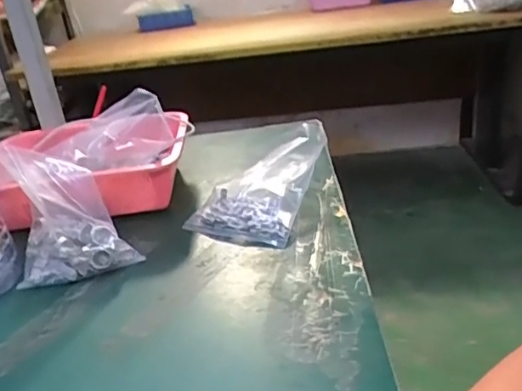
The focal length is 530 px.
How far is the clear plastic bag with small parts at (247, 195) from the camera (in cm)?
68.7
